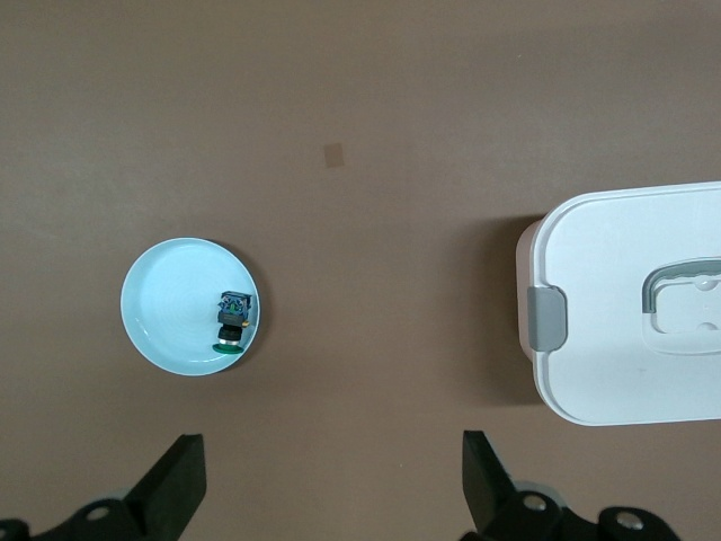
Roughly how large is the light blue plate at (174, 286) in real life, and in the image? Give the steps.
Real size ~ 18.4 cm
Opposite edges: (121, 306), (259, 306)
Size in pixels = 259 - 121 = 138 px
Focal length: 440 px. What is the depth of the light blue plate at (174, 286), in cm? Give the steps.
Distance from the camera = focal length * real size / size in pixels = 440 * 18.4 / 138 = 58.7 cm
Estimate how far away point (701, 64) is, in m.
0.545
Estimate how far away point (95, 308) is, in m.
0.591
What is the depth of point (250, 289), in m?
0.578
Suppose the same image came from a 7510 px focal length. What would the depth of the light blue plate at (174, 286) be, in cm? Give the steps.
Distance from the camera = focal length * real size / size in pixels = 7510 * 18.4 / 138 = 1001.3 cm
